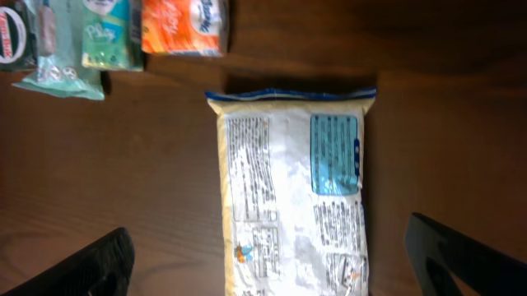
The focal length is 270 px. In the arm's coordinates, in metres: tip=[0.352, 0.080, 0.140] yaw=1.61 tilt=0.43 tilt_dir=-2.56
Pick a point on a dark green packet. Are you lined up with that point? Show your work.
Dark green packet: at (17, 17)
Spot straight below the gripper: (294, 185)
Offset right in the picture: about -0.282 m
Offset up in the picture: about 0.153 m
Picture right, in the arm's axes = (cos(yaw), sin(yaw)) = (cos(1.61), sin(1.61)) = (-0.039, 0.999)
Picture up, in the arm's axes = (-sin(yaw), cos(yaw)) = (-0.999, -0.039)
Move = offset right * picture right + offset up * picture up = -0.282 * (-0.039, 0.999) + 0.153 * (-0.999, -0.039) = (-0.142, -0.288) m
Goal = tip + move = (0.352, 0.080) + (-0.142, -0.288) = (0.210, -0.208) m
Distance to move = sqrt((-0.142)^2 + (-0.288)^2) = 0.321 m
Lined up (within 0.02 m)? 0.321 >= 0.02, so no
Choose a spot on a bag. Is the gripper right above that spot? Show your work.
Bag: at (291, 131)
Spot straight below the gripper: (294, 185)
Offset right in the picture: about -0.002 m
Offset up in the picture: about 0.039 m
Picture right, in the arm's axes = (cos(yaw), sin(yaw)) = (cos(1.61), sin(1.61)) = (-0.039, 0.999)
Picture up, in the arm's axes = (-sin(yaw), cos(yaw)) = (-0.999, -0.039)
Move = offset right * picture right + offset up * picture up = -0.002 * (-0.039, 0.999) + 0.039 * (-0.999, -0.039) = (-0.039, -0.004) m
Goal = tip + move = (0.352, 0.080) + (-0.039, -0.004) = (0.313, 0.076) m
Distance to move = sqrt((-0.039)^2 + (-0.004)^2) = 0.039 m
Lined up (within 0.02 m)? 0.039 >= 0.02, so no
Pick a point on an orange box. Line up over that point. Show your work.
Orange box: at (185, 24)
Spot straight below the gripper: (294, 185)
Offset right in the picture: about -0.093 m
Offset up in the picture: about 0.129 m
Picture right, in the arm's axes = (cos(yaw), sin(yaw)) = (cos(1.61), sin(1.61)) = (-0.039, 0.999)
Picture up, in the arm's axes = (-sin(yaw), cos(yaw)) = (-0.999, -0.039)
Move = offset right * picture right + offset up * picture up = -0.093 * (-0.039, 0.999) + 0.129 * (-0.999, -0.039) = (-0.125, -0.098) m
Goal = tip + move = (0.352, 0.080) + (-0.125, -0.098) = (0.227, -0.018) m
Distance to move = sqrt((-0.125)^2 + (-0.098)^2) = 0.159 m
Lined up already (within 0.02 m)? 0.159 >= 0.02, so no
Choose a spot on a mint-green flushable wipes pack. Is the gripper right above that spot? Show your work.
Mint-green flushable wipes pack: at (112, 53)
Spot straight below the gripper: (294, 185)
Offset right in the picture: about -0.166 m
Offset up in the picture: about 0.110 m
Picture right, in the arm's axes = (cos(yaw), sin(yaw)) = (cos(1.61), sin(1.61)) = (-0.039, 0.999)
Picture up, in the arm's axes = (-sin(yaw), cos(yaw)) = (-0.999, -0.039)
Move = offset right * picture right + offset up * picture up = -0.166 * (-0.039, 0.999) + 0.110 * (-0.999, -0.039) = (-0.103, -0.170) m
Goal = tip + move = (0.352, 0.080) + (-0.103, -0.170) = (0.249, -0.090) m
Distance to move = sqrt((-0.103)^2 + (-0.170)^2) = 0.199 m
Lined up (within 0.02 m)? 0.199 >= 0.02, so no
